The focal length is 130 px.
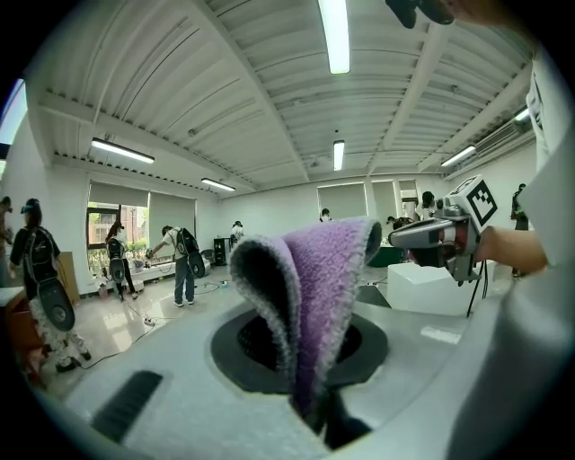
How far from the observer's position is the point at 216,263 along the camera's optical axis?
4.899 metres

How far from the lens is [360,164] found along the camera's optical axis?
359.8 centimetres

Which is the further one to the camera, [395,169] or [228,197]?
[228,197]

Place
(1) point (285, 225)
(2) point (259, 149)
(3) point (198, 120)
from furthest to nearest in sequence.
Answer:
(1) point (285, 225), (2) point (259, 149), (3) point (198, 120)

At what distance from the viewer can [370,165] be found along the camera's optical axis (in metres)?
3.482

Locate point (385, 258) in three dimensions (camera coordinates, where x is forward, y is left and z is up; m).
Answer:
(3.294, -2.576, -0.870)

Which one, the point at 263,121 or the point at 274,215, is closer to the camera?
the point at 263,121

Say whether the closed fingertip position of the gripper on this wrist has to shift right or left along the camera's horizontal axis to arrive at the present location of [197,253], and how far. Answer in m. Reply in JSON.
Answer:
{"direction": "left", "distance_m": 1.670}

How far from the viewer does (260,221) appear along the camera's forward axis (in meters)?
4.964

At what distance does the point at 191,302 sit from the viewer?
193.8 cm

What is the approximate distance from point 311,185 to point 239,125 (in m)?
3.106

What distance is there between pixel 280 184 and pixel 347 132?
9.342 ft

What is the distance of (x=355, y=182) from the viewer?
165.10 inches

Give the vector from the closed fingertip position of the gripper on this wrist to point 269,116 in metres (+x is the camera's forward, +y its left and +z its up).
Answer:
(1.424, 0.333, 1.564)

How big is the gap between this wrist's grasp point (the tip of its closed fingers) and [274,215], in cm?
480.6

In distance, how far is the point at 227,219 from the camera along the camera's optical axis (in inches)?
208.48

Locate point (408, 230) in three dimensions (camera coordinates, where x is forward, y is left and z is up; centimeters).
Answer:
(18.0, -18.5, -0.6)

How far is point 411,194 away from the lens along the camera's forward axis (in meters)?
3.775

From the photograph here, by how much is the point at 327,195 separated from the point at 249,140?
9.915 ft

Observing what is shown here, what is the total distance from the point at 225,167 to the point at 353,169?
3.762m

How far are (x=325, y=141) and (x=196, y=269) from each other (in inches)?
137.46

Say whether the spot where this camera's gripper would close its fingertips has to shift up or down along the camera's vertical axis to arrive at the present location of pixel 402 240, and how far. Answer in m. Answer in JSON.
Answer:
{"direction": "up", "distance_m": 0.032}

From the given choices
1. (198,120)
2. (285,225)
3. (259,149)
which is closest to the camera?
(198,120)

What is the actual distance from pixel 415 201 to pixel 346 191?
2.530 meters

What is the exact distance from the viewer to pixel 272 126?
1983 millimetres

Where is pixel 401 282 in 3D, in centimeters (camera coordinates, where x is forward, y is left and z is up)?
(128.7, -127.5, -65.7)

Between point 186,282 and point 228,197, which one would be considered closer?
point 186,282
